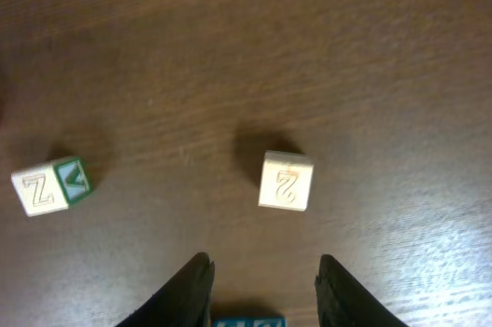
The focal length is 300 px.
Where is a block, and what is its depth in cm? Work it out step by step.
Location: (287, 174)
Edges: (261, 177), (310, 184)
Span in the image = sqrt((310 - 261)^2 + (184 - 177)^2) = 49 px
Actual span ≈ 3.0 cm
Depth = focal length * actual span / span in the image = 300 * 3.0 / 49 = 18.4 cm
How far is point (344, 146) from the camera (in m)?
0.212
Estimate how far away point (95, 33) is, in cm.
20.0
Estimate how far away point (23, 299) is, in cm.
25.2
